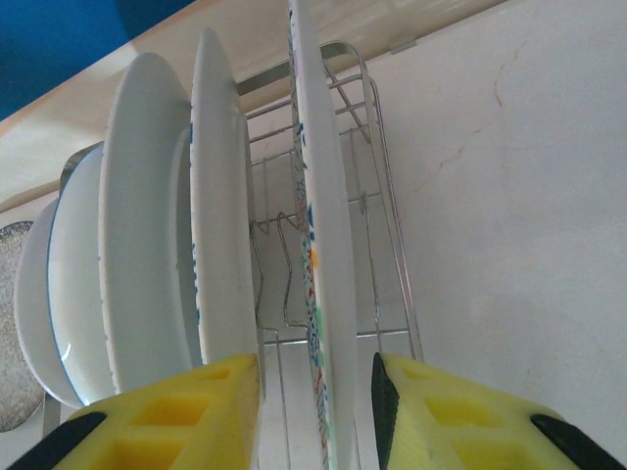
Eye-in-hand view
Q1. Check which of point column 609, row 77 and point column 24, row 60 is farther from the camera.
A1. Point column 24, row 60.

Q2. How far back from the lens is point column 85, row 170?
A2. ~21.6 centimeters.

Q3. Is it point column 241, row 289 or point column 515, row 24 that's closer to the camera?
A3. Point column 241, row 289.

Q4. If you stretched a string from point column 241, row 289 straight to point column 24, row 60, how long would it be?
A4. ~34.2 centimeters.

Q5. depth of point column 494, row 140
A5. ~30.2 centimeters.

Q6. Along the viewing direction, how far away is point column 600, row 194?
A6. ~26.5 centimeters.

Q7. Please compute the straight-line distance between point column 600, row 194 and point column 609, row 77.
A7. ~8.7 centimeters.

